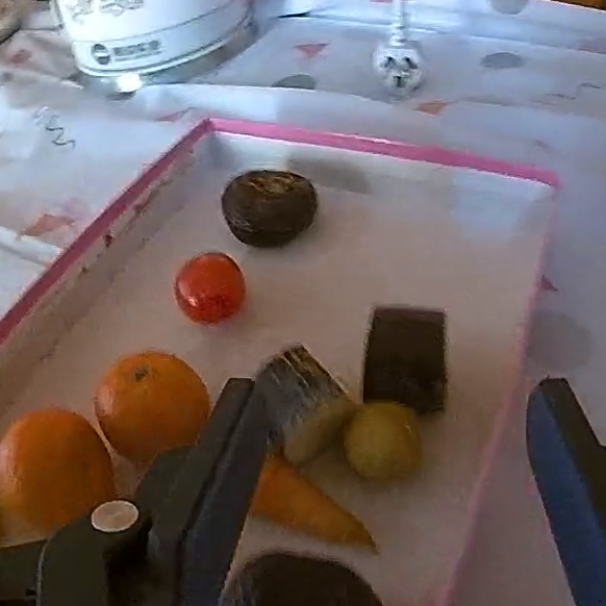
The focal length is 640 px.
Prompt: one word, left or right: which side of the tangerine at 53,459 is the dark round fruit at 267,205 on in the picture?
Options: left | right
Response: right

Prompt: To bring the tangerine to the small red tomato at 209,291, should the robot move it toward the left or the right side of the image?
Options: left | right
Response: right

Prompt: In the robot's view, is the dark round fruit at 267,205 wider than 2 cm?
Options: Yes | No
Response: Yes

